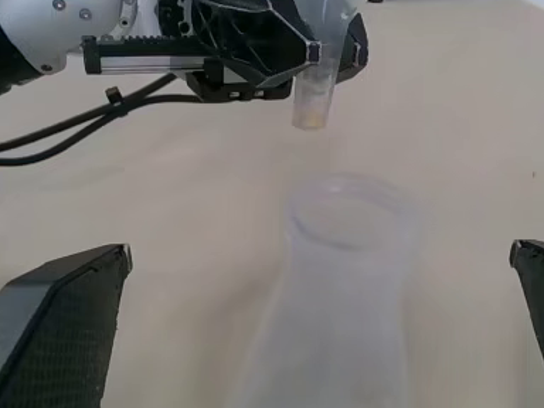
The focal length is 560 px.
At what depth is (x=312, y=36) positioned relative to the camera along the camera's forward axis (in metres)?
0.159

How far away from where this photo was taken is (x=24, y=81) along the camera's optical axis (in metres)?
0.286

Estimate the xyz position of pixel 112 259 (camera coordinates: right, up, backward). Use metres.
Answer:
(-0.028, -0.010, -0.099)

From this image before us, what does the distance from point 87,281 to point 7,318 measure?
16 mm

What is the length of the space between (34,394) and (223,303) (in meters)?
0.232

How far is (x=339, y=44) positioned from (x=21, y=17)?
0.559 ft

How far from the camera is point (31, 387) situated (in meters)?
0.064

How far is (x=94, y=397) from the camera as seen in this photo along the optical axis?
83 mm

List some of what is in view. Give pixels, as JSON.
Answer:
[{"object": "bottle", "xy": [326, 344]}]

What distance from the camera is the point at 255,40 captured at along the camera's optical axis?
0.587 ft

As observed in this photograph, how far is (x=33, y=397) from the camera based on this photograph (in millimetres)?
65

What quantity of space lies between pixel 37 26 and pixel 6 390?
237 mm

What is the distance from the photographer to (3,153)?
15.13 inches

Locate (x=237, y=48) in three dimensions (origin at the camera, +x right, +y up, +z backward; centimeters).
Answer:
(-1.1, 5.1, -18.6)

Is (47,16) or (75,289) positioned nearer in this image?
(75,289)

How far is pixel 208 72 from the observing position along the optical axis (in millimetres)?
205
